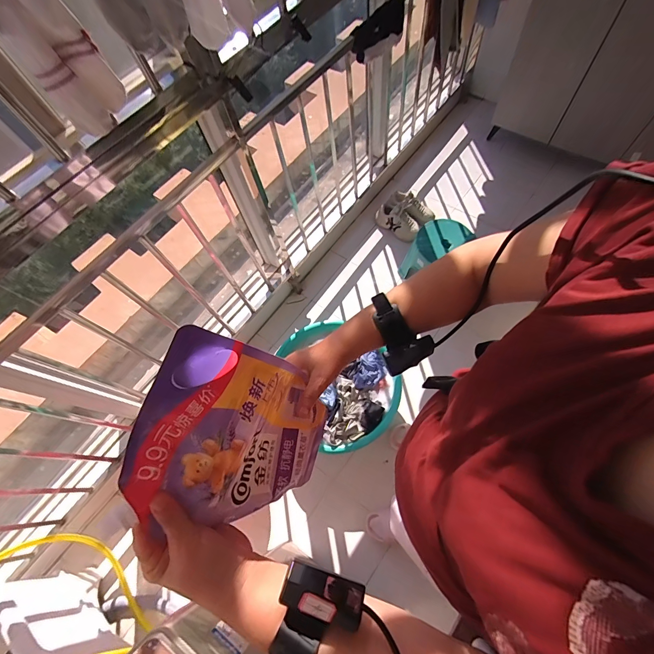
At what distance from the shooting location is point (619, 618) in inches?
6.16

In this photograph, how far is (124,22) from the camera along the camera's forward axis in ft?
1.932

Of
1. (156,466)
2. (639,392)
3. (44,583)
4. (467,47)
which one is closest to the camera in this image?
(639,392)

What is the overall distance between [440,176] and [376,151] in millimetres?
439

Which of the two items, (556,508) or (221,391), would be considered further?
(221,391)

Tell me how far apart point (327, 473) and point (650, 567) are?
128.5cm

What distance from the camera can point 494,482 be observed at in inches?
9.30

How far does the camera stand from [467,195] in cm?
181.5

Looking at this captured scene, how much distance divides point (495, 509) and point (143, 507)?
0.278 metres

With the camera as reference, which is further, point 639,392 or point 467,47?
point 467,47

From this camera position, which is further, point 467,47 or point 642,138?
point 467,47

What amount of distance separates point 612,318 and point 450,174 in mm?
1939

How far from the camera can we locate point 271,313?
1627 mm

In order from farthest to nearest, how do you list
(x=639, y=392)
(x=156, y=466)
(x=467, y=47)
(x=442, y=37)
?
(x=467, y=47) → (x=442, y=37) → (x=156, y=466) → (x=639, y=392)

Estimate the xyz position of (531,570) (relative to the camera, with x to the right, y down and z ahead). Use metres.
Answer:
(0.121, 0.144, 0.192)

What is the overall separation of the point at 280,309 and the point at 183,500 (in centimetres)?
136.6

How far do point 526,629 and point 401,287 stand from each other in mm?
338

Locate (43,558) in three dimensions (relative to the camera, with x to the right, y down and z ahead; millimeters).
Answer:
(-1018, 832, 1189)

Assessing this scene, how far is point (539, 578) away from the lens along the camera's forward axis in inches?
7.42

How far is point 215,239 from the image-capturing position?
1.881 meters

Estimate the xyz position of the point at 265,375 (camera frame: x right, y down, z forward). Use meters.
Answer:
(-0.064, 0.051, 0.347)

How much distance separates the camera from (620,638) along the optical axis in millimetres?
154

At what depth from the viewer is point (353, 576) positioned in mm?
1174
